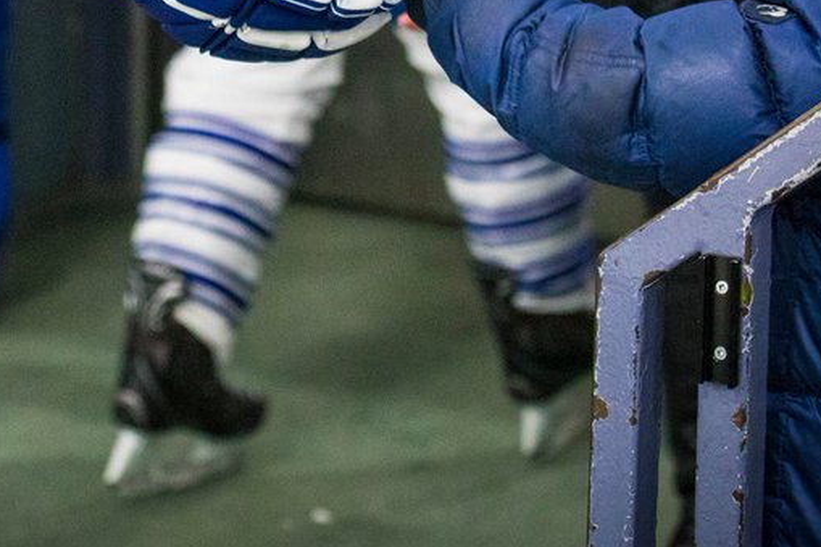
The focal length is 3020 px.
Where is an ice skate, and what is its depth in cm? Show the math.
Position in the image: (171, 397)
Edge pixels: (152, 263), (184, 488)
Size in the image = sqrt((184 - 152)^2 + (488 - 263)^2) = 227 px
Physical size ≈ 24.2 cm
Distance = focal length * physical size / size in the image = 3020 * 24.2 / 227 = 322.0 cm
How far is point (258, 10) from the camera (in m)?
2.23
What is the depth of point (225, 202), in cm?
323.4
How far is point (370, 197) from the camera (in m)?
4.34
